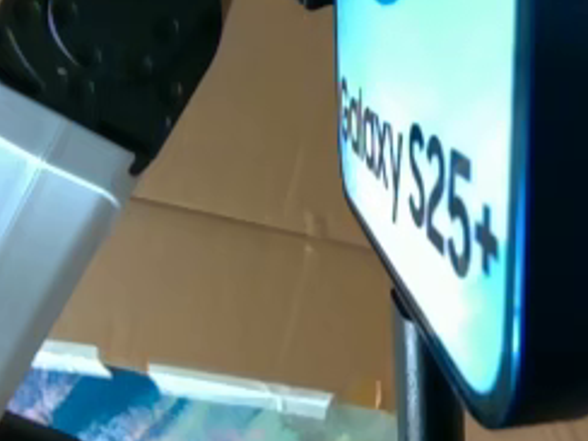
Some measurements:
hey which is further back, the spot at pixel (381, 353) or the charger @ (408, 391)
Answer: The spot at pixel (381, 353)
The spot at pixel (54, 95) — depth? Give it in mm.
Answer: Approx. 243 mm
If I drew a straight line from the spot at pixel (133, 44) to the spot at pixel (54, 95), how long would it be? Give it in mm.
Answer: Approx. 29 mm
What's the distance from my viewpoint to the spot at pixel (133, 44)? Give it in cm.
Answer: Approx. 23 cm
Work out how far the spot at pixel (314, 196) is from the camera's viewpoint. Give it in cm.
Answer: Approx. 93 cm
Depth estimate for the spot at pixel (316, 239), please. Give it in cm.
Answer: Approx. 95 cm
